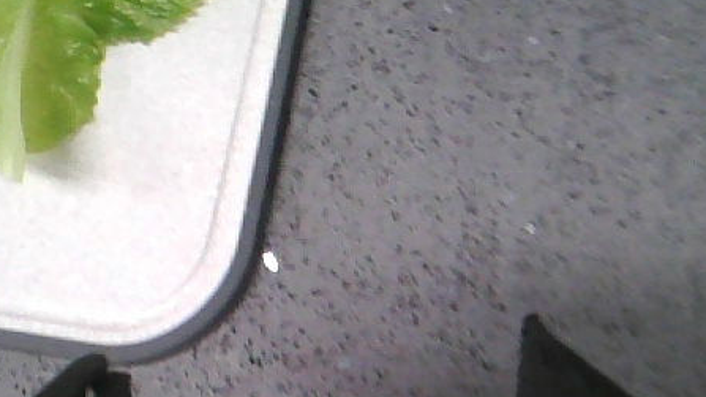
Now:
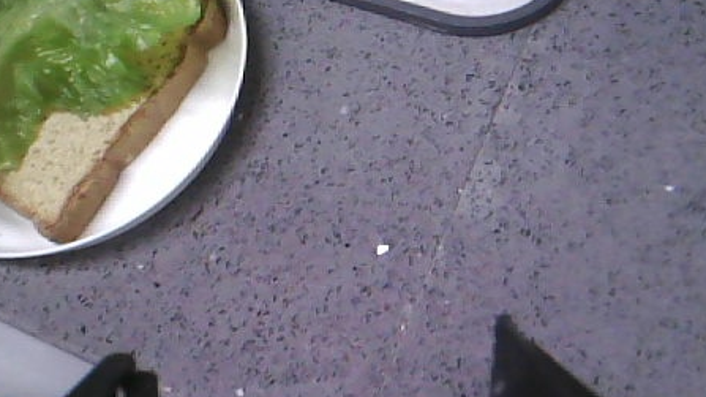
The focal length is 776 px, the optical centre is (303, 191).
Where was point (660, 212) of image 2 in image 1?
out of view
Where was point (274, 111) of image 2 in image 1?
out of view
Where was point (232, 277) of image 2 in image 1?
out of view
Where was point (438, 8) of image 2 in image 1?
[82, 341]
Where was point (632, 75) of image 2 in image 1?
[353, 390]
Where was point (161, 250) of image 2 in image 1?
out of view
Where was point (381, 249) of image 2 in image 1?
out of view
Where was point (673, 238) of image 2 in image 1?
out of view
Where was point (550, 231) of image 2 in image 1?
out of view
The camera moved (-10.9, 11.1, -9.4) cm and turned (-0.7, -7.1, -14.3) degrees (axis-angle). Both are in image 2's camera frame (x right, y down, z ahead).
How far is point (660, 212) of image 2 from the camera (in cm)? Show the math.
Same point in image 1: out of view, so can't triangulate
Depth by eye: about 30.2 cm
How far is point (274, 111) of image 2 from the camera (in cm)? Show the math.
Same point in image 1: out of view, so can't triangulate
Depth by eye: about 35.1 cm
